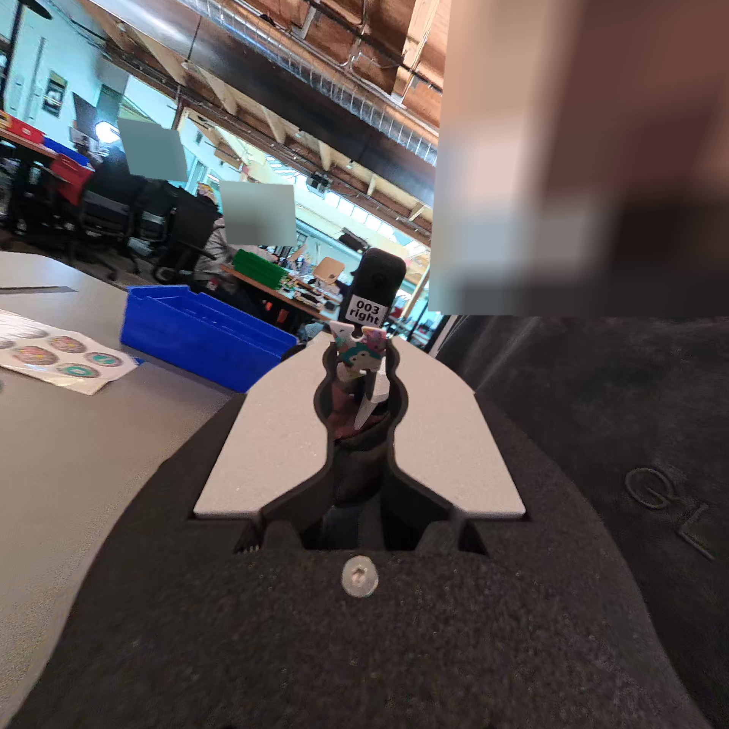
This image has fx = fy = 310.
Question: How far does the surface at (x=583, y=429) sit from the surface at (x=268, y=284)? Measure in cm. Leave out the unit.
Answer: 186.8

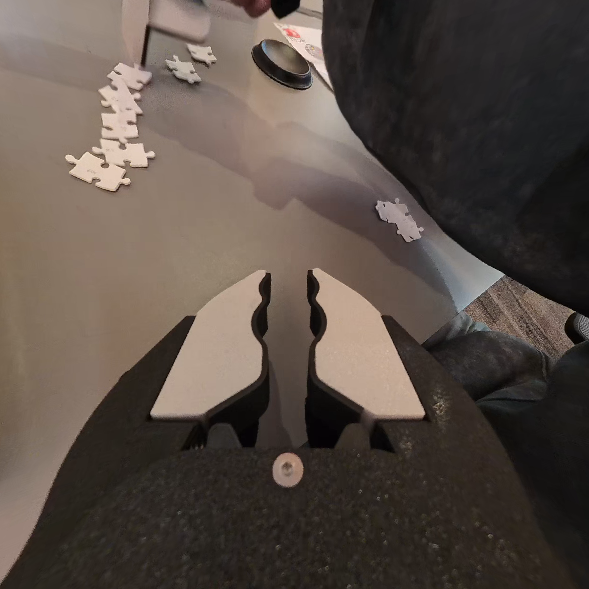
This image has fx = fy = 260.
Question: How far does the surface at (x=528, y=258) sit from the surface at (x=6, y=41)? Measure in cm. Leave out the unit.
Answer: 47.1

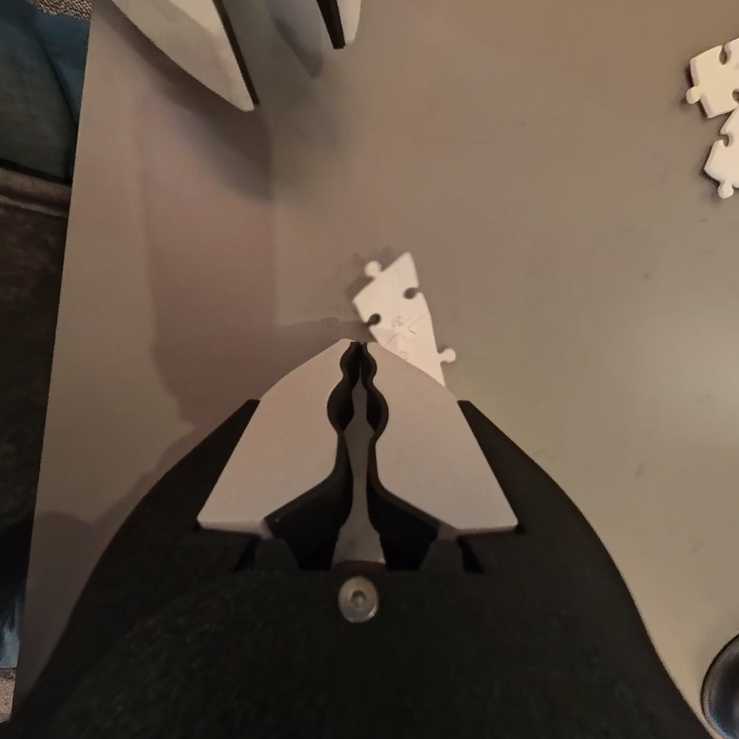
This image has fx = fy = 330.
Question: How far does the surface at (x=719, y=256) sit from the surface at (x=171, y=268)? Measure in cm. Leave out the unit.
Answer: 23.8

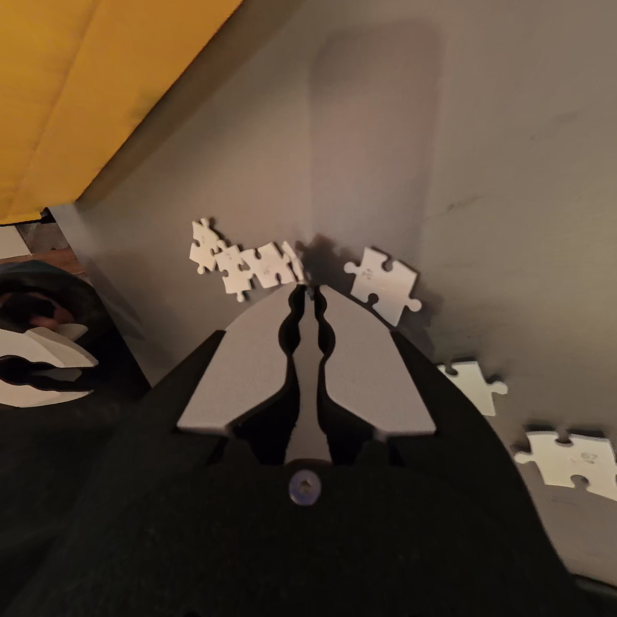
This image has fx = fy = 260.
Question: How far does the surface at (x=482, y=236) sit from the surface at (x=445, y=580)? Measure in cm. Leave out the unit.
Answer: 10.1

